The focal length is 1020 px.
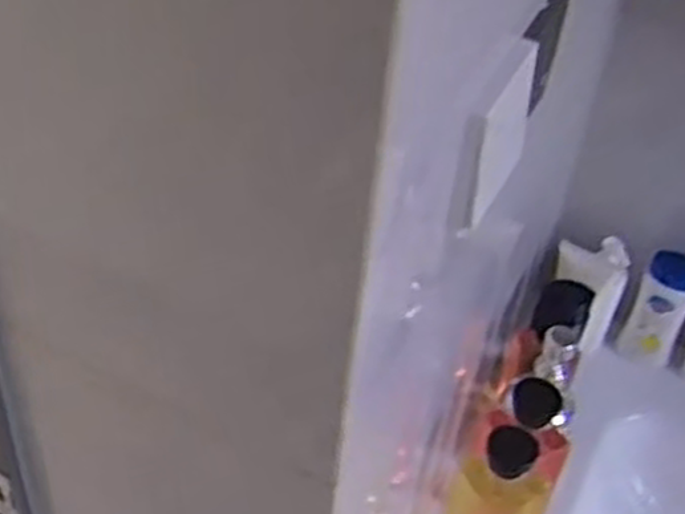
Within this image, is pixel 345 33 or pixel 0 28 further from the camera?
pixel 0 28

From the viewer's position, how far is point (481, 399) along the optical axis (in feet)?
4.068

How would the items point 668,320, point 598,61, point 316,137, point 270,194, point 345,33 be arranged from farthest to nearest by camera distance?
point 668,320 → point 598,61 → point 270,194 → point 316,137 → point 345,33

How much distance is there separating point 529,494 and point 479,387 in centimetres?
26.5

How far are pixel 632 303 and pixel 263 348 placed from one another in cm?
83.4

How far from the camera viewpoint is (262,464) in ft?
2.190

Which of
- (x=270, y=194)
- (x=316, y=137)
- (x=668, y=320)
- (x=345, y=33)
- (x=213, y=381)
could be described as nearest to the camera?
(x=345, y=33)

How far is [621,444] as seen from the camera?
1.318 meters

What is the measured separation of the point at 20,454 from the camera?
2.672ft

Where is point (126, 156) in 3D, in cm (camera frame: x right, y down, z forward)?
(-12.0, -5.6, 55.7)

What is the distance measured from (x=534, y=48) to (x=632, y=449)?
814mm

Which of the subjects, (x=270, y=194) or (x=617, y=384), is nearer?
(x=270, y=194)

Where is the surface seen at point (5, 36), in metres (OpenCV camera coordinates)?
(-0.180, -0.118, 0.533)

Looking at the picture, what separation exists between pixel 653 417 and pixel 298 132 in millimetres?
982

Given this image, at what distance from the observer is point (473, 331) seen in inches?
43.71

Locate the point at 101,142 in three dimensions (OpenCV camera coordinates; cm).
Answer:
(-13.4, -6.4, 55.9)

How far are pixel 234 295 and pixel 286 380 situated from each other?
0.060 metres

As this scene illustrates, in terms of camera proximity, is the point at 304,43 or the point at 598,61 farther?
the point at 598,61

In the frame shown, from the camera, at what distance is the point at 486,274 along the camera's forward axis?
1086 mm

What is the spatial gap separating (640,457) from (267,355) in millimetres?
852

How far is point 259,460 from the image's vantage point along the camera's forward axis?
26.28 inches

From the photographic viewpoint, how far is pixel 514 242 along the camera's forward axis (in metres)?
1.154

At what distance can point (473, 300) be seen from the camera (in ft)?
3.529
